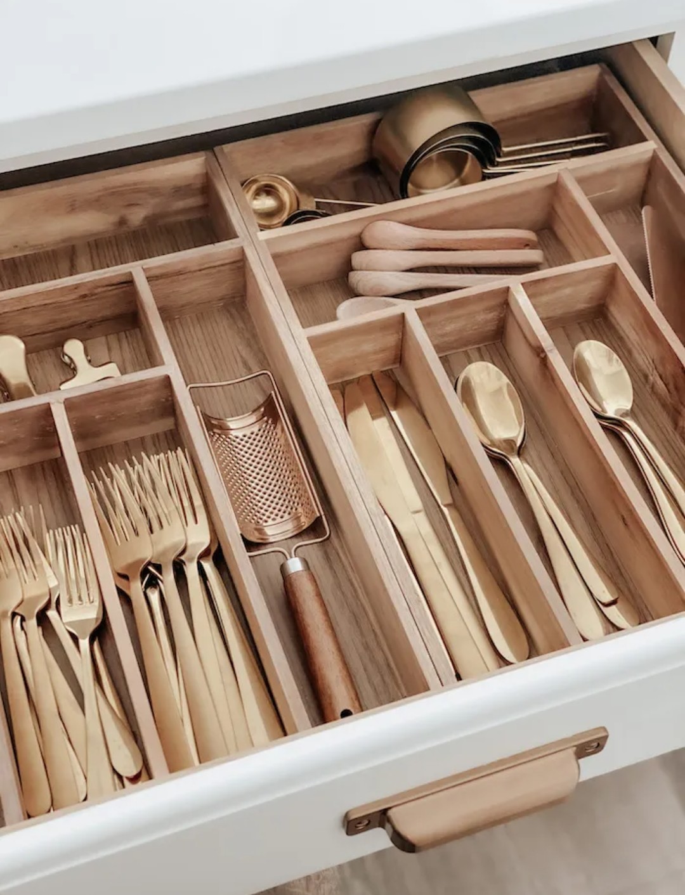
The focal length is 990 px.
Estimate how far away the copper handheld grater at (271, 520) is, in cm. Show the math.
Edges: (231, 379), (350, 716)
Actual span across the line of sight ≈ 29.8 cm
Apparent span = sqrt((350 - 231)^2 + (716 - 379)^2) = 357 px
Distance = focal length * actual span / apparent span = 990 * 29.8 / 357 = 82.6 cm
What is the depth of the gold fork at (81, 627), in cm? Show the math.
Edges: (59, 527), (124, 785)
Actual span across the line of sight ≈ 19.5 cm
Apparent span = sqrt((124 - 59)^2 + (785 - 527)^2) = 266 px
Distance = focal length * actual span / apparent span = 990 * 19.5 / 266 = 72.6 cm
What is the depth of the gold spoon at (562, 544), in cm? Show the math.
Edges: (472, 362), (607, 632)
Actual span across the line of sight ≈ 26.1 cm
Apparent span = sqrt((607 - 472)^2 + (632 - 362)^2) = 302 px
Distance = focal length * actual span / apparent span = 990 * 26.1 / 302 = 85.6 cm
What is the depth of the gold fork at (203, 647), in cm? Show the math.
Edges: (155, 456), (220, 753)
Actual span across the line of sight ≈ 23.8 cm
Apparent span = sqrt((220 - 155)^2 + (753 - 456)^2) = 304 px
Distance = focal length * actual span / apparent span = 990 * 23.8 / 304 = 77.5 cm
